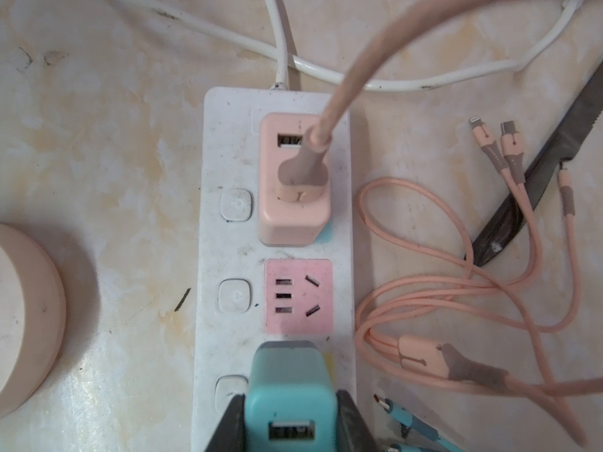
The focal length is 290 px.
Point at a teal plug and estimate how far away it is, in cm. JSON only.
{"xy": [292, 402], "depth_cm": 8.1}
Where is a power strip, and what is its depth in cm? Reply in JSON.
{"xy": [272, 292], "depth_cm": 14.4}
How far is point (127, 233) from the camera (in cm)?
17.0
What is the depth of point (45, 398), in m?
0.15
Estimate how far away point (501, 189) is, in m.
0.20
